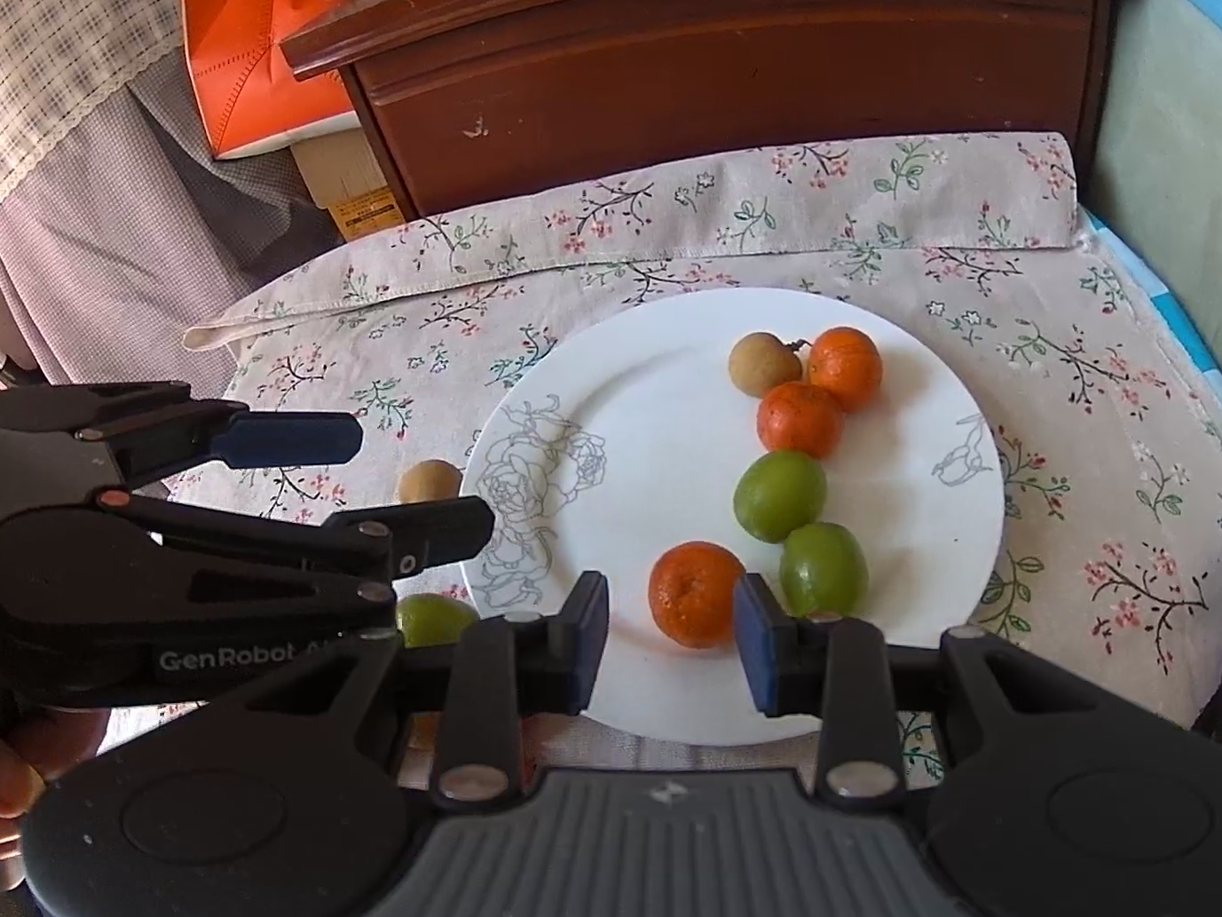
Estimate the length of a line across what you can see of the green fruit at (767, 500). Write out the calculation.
Actual span ≈ 3.4 cm
Endpoints: (737, 520), (821, 466)
Span in the image = √((821 − 737)² + (520 − 466)²) = 100 px
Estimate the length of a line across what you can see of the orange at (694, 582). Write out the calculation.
Actual span ≈ 3.3 cm
Endpoints: (683, 645), (703, 541)
Span in the image = √((703 − 683)² + (645 − 541)²) = 106 px
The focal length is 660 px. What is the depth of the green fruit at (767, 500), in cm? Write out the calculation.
Distance = focal length × actual span ÷ span in the image = 660 × 3.4 ÷ 100 = 22.4 cm
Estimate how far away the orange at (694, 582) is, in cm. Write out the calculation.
Distance = focal length × actual span ÷ span in the image = 660 × 3.3 ÷ 106 = 20.5 cm
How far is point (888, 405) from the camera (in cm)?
25.9
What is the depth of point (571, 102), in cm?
33.6
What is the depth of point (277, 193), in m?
0.488
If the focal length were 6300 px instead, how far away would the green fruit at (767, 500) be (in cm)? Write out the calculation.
Distance = focal length × actual span ÷ span in the image = 6300 × 3.4 ÷ 100 = 214.2 cm
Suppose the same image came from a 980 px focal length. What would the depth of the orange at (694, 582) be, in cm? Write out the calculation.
Distance = focal length × actual span ÷ span in the image = 980 × 3.3 ÷ 106 = 30.5 cm
